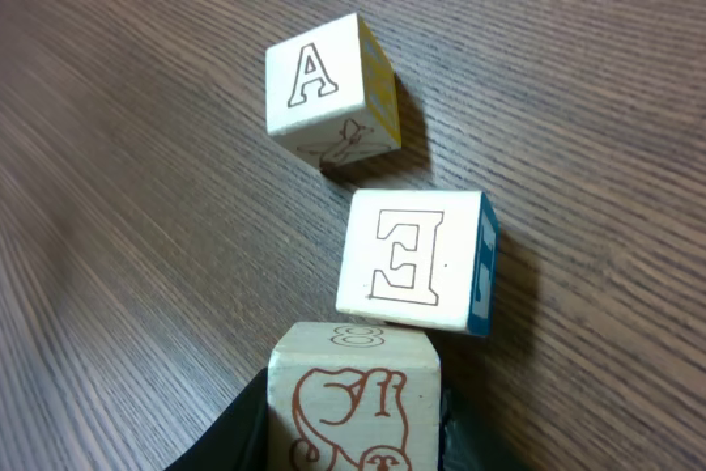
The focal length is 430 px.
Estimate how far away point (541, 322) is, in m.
0.106
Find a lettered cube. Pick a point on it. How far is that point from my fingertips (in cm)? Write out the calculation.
Where the fingertips would meet: pixel (354, 390), depth ≈ 9.5 cm
Lettered cube: pixel (354, 373), depth ≈ 7.5 cm
Forward = object depth - fingertip depth = 7.5 - 9.5 = -2.0 cm
Right of the fingertips ≈ 0.0 cm
Down from the fingertips ≈ -1.0 cm
Total distance = √(forward² + right² + down²) = √((-2.0)² + 0.0² + (-1.0)²) = 2.2 cm
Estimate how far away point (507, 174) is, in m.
0.118
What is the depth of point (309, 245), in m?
0.141
